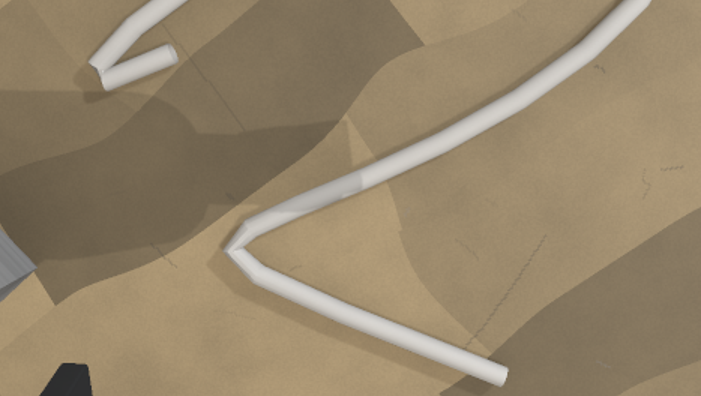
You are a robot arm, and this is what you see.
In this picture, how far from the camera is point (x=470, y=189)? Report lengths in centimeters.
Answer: 25.8 centimeters
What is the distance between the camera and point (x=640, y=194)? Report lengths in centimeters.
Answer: 25.4 centimeters
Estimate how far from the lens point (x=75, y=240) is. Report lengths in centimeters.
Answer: 27.1 centimeters
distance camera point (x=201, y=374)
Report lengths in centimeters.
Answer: 27.6 centimeters
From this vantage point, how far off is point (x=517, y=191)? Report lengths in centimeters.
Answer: 25.7 centimeters
